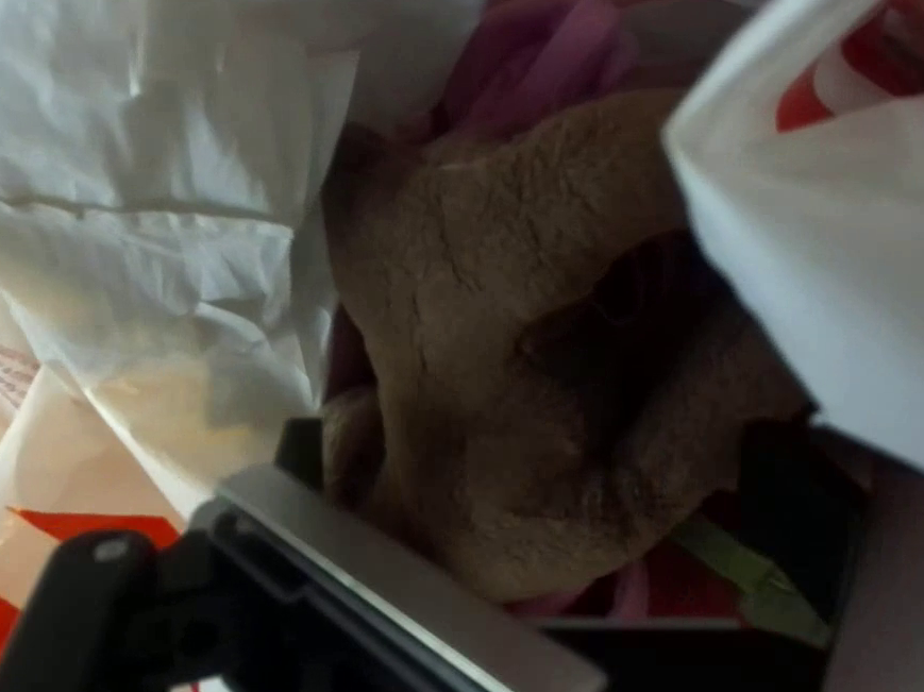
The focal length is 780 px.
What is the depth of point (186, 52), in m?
0.125
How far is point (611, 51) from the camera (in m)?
0.166
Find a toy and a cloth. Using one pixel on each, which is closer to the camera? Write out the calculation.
Toy: pixel (469, 302), depth: about 14.3 cm
Cloth: pixel (543, 63), depth: about 16.7 cm
Depths: 14.3 < 16.7
Closer to the camera: toy
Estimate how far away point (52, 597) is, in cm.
9.1
